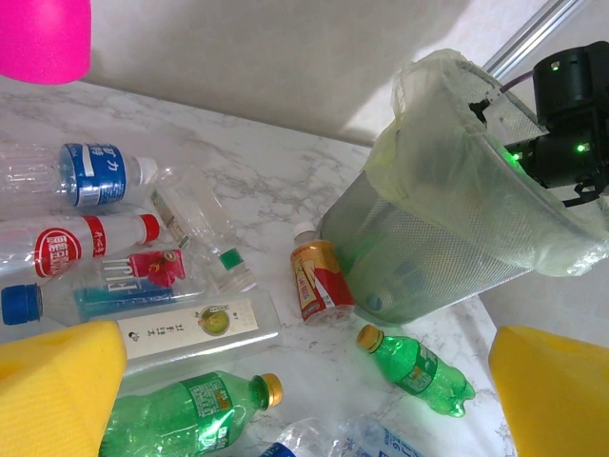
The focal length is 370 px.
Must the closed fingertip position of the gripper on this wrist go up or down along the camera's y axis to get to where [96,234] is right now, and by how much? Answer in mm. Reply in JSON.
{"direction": "up", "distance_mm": 22}

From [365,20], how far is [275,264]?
0.40 metres

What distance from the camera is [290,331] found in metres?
0.45

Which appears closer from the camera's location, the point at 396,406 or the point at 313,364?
the point at 313,364

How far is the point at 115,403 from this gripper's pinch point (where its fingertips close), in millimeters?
258

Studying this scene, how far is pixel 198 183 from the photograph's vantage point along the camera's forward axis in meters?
0.42

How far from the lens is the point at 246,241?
0.49m

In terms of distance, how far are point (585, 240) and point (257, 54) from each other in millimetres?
489

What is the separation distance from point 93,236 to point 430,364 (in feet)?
1.32

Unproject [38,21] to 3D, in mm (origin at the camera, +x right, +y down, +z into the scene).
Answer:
(-183, -142, 256)

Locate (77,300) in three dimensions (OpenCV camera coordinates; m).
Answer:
(-0.186, 0.060, 0.304)

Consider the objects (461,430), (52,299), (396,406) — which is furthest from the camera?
(461,430)

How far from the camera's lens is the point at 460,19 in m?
0.63

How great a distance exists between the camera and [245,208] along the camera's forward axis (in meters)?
0.52

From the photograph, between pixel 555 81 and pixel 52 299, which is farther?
pixel 555 81

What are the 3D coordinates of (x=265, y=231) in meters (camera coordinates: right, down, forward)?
(-0.053, 0.007, 0.516)

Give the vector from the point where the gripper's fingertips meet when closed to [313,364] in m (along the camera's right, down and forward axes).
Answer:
(0.011, 0.133, 0.345)

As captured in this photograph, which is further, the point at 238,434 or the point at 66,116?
the point at 66,116

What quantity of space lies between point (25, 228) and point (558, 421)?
364 millimetres

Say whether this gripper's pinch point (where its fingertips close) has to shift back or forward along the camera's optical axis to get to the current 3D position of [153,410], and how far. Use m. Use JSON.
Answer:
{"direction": "forward", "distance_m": 0.188}

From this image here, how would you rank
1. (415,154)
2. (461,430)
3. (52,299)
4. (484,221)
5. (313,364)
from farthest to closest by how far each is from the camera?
(461,430) > (313,364) > (415,154) > (484,221) > (52,299)

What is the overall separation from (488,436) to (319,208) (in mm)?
413

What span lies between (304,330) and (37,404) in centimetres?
40.6

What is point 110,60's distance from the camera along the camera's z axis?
1.667ft

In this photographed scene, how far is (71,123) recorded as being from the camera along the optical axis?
44.9 centimetres

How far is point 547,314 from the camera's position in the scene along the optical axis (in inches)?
26.60

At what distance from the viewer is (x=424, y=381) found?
1.472ft
